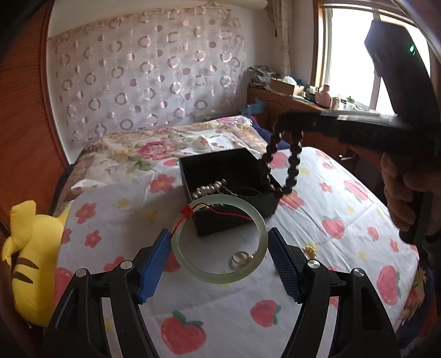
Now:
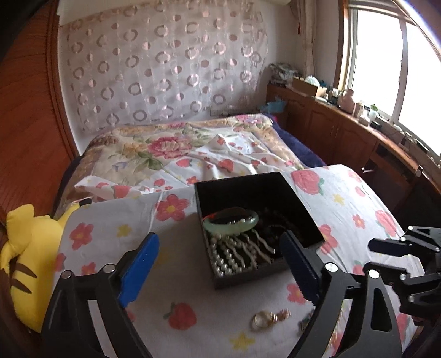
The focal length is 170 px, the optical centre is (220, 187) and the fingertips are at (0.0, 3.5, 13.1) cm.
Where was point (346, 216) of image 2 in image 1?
[312, 183]
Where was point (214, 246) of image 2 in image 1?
[197, 205]
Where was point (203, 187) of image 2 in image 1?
[186, 161]
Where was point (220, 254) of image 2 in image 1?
[202, 210]
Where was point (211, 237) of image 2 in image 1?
[195, 199]
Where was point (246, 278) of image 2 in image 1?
[224, 226]
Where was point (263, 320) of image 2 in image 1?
[241, 259]
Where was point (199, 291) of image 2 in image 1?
[185, 239]
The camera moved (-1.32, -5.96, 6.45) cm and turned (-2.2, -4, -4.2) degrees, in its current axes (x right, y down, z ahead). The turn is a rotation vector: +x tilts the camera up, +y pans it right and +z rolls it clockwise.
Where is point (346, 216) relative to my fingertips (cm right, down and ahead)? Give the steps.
Same point in image 1: (312, 183)
Lens distortion: too large to triangulate
Estimated depth ≈ 25.1 cm
Right of the camera ≈ 23.7 cm
Down from the camera ≈ 5.4 cm
Offset = (right, down, depth) - fingertips = (23.7, 5.4, 25.1) - (0.0, 3.5, 13.1) = (23.7, 1.9, 12.0) cm
Between the fingers? no
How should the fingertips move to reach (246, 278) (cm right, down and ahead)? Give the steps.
Same point in image 1: (224, 226)
Lens distortion: too large to triangulate
Estimated depth ≈ 15.6 cm
Right of the camera ≈ 2.7 cm
Down from the camera ≈ 9.5 cm
Offset = (right, down, depth) - fingertips = (2.7, 9.5, 15.6) - (0.0, 3.5, 13.1) = (2.7, 6.0, 2.5) cm
Between the fingers? no
